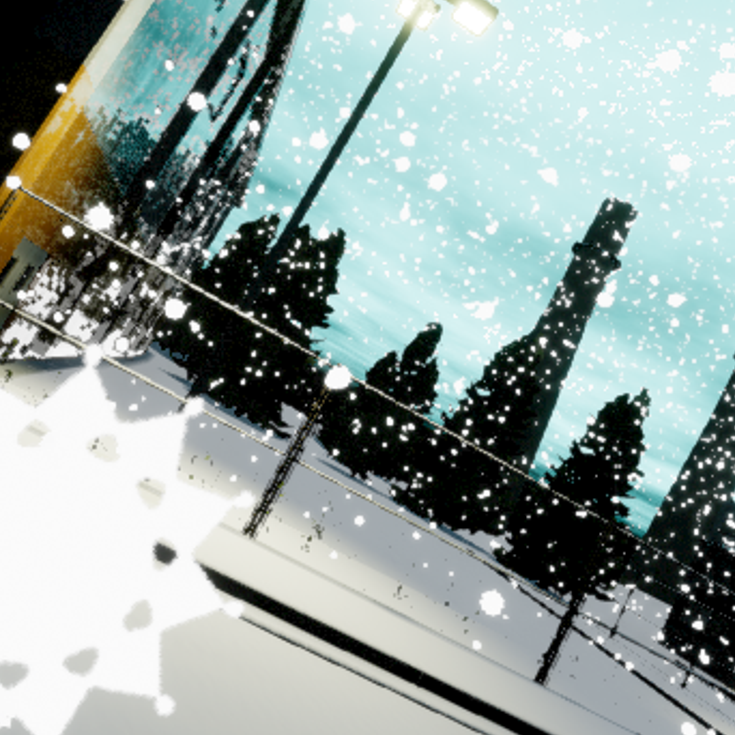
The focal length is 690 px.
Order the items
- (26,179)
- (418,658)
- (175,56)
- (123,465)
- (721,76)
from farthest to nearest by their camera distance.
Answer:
(175,56), (26,179), (418,658), (721,76), (123,465)

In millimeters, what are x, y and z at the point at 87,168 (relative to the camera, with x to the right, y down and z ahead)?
(-6109, -4385, 14665)

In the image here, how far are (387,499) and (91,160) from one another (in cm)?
3125

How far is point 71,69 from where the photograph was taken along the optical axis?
9802mm

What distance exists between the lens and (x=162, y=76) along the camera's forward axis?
1604 cm

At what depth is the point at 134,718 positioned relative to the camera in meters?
4.89

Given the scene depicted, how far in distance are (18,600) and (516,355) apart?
45.2 meters

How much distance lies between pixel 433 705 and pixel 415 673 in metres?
0.45

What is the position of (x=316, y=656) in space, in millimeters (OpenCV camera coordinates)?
(-584, 3288, 8207)

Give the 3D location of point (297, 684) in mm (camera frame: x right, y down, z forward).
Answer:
(-695, 3106, 7084)

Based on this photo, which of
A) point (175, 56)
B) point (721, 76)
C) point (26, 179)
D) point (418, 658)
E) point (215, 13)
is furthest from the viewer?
point (215, 13)

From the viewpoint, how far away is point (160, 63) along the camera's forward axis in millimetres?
15259

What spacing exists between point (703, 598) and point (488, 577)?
27170 mm

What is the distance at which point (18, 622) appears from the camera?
0.35 metres

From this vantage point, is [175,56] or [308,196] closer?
[308,196]

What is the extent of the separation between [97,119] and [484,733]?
12.6 m

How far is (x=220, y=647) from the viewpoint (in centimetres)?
691

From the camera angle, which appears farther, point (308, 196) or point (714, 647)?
point (714, 647)

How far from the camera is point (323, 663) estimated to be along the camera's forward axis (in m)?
8.11

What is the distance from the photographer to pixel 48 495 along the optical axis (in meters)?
0.35

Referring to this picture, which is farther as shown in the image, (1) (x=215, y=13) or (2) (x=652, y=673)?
(2) (x=652, y=673)

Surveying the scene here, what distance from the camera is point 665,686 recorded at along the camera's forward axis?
22.7 meters

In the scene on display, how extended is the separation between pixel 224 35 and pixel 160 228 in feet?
36.7
